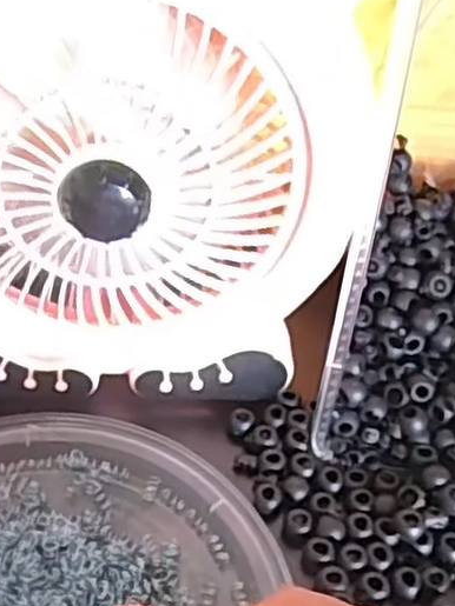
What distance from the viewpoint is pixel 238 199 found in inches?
15.36

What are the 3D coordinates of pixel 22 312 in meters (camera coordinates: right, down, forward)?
(-0.109, 0.005, 0.424)

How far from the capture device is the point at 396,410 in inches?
17.14

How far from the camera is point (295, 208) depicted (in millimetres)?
402

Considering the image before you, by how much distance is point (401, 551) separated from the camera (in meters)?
0.401

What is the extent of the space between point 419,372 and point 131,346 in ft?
0.521

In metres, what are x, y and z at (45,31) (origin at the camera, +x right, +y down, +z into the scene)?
(-0.083, -0.123, 0.375)

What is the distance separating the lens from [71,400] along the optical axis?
17.75 inches

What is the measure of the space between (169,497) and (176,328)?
9.1 cm

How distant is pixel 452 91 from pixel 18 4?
0.827ft

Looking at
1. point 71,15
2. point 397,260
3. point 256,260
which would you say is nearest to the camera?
point 71,15

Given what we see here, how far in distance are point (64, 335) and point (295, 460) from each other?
0.143m

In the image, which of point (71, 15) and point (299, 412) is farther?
point (299, 412)

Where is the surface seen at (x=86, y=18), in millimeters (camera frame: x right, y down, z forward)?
(-65, -129, 379)

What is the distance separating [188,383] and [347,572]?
0.133 meters

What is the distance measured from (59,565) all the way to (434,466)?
19.9 cm

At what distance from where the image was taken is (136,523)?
0.403 m

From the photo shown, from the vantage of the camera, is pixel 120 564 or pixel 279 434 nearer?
pixel 120 564

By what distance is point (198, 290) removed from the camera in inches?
16.84

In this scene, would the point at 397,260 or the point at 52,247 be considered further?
the point at 397,260

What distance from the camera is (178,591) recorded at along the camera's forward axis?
14.81 inches

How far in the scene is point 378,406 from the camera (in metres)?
0.435

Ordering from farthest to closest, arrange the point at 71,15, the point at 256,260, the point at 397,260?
1. the point at 397,260
2. the point at 256,260
3. the point at 71,15
